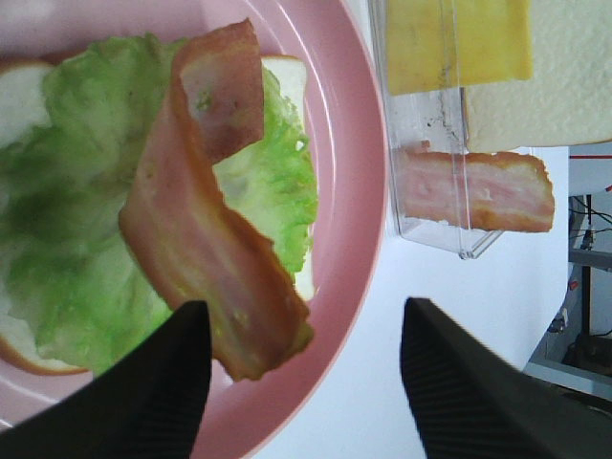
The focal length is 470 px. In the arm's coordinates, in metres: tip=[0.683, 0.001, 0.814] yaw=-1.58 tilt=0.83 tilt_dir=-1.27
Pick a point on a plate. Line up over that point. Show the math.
Plate: pixel (316, 31)
Going straight down, the gripper lands at: (178, 284)
Offset right in the image ≈ 0.075 m
Offset up in the image ≈ 0.097 m
Image right, in the arm's axes = (cos(yaw), sin(yaw)) = (cos(-1.58), sin(-1.58)) = (-0.009, -1.000)
Image up, in the arm's axes = (-sin(yaw), cos(yaw)) = (1.000, -0.009)
Move = offset right × image right + offset up × image up = 0.075 × (-0.009, -1.000) + 0.097 × (1.000, -0.009) = (0.096, -0.076) m
Goal = tip + move = (0.683, 0.001) + (0.096, -0.076) = (0.779, -0.075) m
Length of the move = √(0.096² + (-0.076)²) = 0.122 m
Already lined up (within 0.02 m)? 0.122 ≥ 0.02, so no
